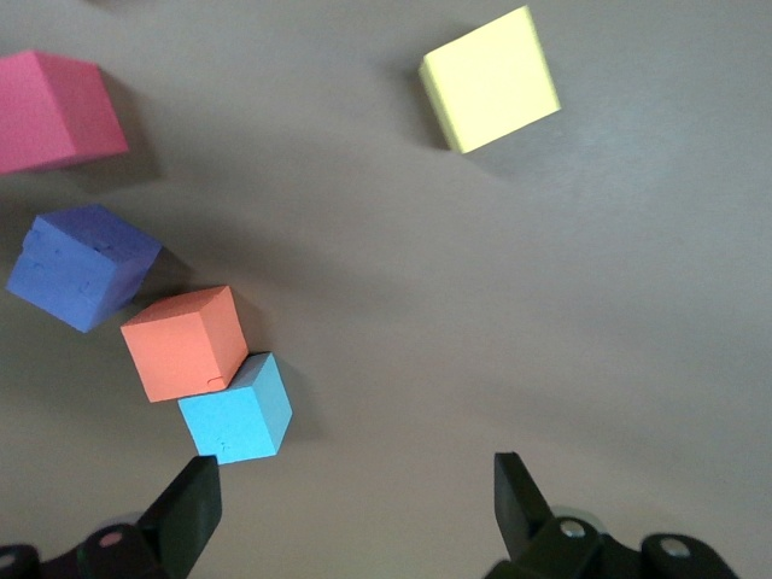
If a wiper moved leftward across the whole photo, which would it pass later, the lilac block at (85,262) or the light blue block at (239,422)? the lilac block
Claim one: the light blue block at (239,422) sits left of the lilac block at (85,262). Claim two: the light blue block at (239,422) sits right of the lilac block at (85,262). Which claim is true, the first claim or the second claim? the second claim
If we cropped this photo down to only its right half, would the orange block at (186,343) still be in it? no
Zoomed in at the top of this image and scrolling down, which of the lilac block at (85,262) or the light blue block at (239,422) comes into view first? the lilac block
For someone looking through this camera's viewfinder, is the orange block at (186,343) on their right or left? left
